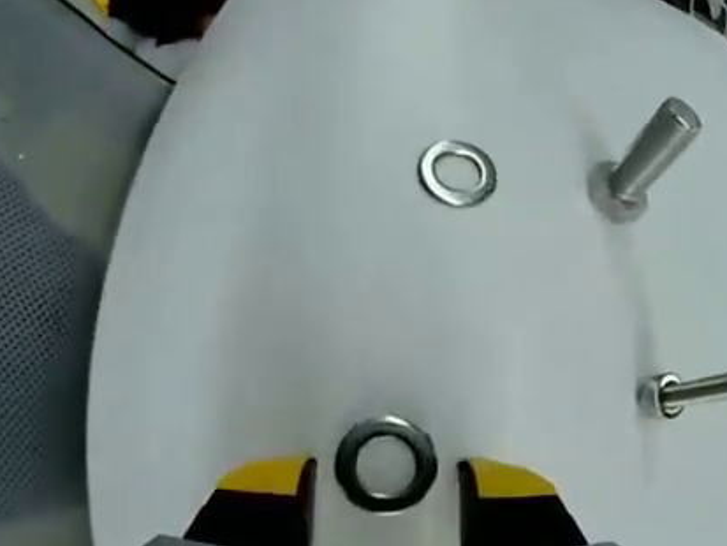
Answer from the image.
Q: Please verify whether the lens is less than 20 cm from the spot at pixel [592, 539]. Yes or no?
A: yes
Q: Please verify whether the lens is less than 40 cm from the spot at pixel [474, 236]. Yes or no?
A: yes
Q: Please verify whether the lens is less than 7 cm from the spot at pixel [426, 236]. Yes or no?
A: no
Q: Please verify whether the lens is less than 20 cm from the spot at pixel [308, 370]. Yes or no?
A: yes
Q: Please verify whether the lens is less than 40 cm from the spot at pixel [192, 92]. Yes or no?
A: yes
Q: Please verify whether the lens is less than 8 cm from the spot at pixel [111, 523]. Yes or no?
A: no
